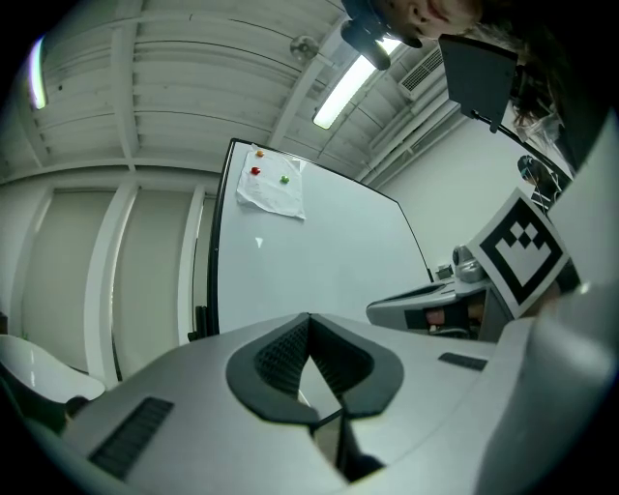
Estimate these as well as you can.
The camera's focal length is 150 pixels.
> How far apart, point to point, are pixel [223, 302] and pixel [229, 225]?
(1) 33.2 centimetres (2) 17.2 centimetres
2
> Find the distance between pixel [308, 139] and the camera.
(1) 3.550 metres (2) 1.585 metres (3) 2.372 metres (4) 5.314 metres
2
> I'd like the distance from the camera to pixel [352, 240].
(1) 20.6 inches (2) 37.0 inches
1
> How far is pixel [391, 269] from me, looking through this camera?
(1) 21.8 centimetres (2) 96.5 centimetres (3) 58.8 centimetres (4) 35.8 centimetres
3
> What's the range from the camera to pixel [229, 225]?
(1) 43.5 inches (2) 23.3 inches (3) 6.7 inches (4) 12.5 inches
4
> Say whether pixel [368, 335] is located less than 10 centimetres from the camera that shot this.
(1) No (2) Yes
2
